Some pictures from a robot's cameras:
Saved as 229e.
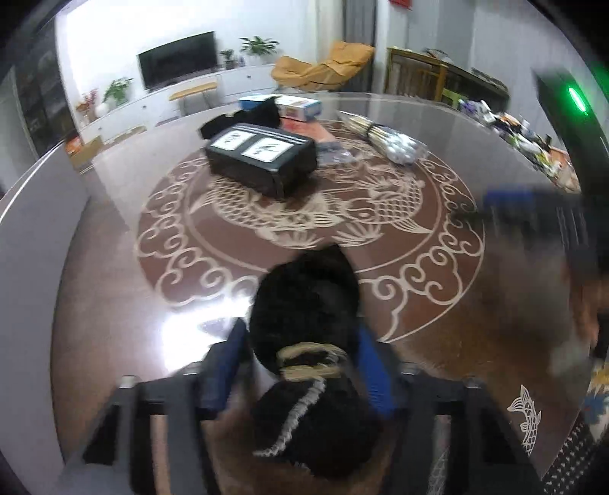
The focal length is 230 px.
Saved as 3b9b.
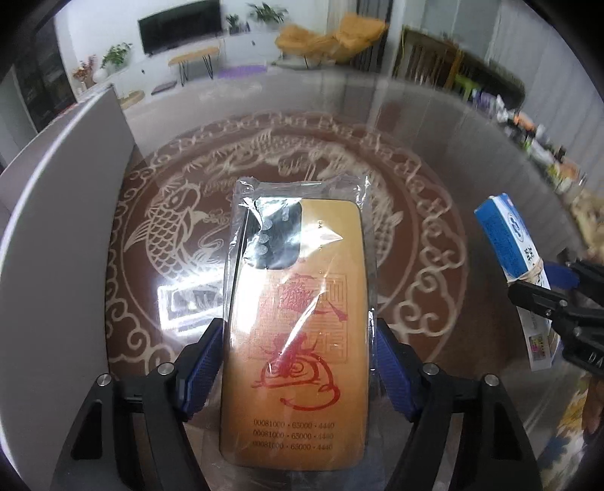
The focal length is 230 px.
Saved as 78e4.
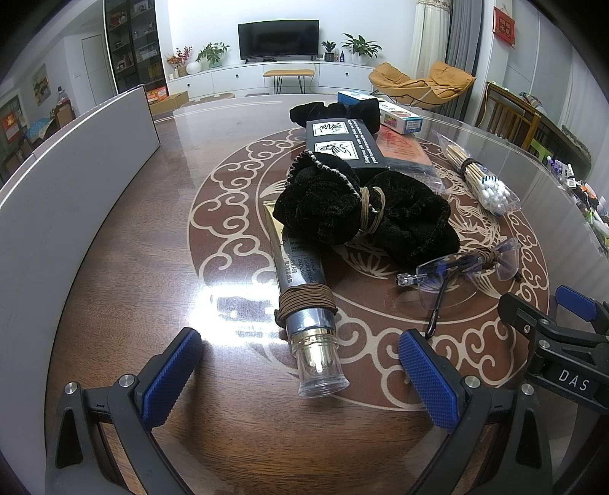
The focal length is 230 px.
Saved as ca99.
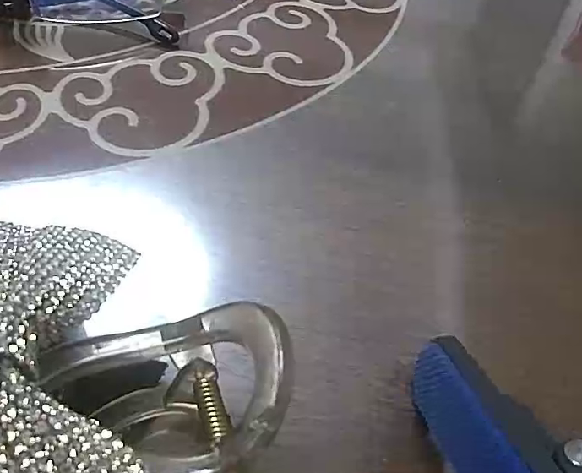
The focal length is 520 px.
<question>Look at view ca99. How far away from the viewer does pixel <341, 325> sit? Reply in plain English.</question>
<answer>The estimated depth of pixel <341, 325> from the camera is 0.125 m.</answer>
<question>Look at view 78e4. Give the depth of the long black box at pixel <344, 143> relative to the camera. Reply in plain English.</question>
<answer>The depth at the long black box at pixel <344, 143> is 0.163 m.</answer>
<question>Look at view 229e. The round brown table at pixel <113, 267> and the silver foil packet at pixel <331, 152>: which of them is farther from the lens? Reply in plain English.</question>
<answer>Ranking the round brown table at pixel <113, 267> and the silver foil packet at pixel <331, 152> by depth, the farther comes out as the silver foil packet.</answer>
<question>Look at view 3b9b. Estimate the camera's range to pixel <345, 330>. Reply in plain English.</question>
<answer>Pixel <345, 330> is at a depth of 0.107 m.</answer>
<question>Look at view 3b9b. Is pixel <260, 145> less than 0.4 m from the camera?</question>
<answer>yes</answer>
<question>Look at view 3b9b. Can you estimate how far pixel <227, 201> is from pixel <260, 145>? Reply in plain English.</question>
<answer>The Euclidean distance from pixel <260, 145> to pixel <227, 201> measures 0.078 m.</answer>
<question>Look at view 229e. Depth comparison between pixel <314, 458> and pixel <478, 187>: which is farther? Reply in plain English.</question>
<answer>Comparing pixel <314, 458> with pixel <478, 187>, the object at greater depth is pixel <478, 187>.</answer>
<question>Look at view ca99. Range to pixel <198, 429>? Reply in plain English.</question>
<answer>Looking through the camera, pixel <198, 429> is about 0.105 m away.</answer>
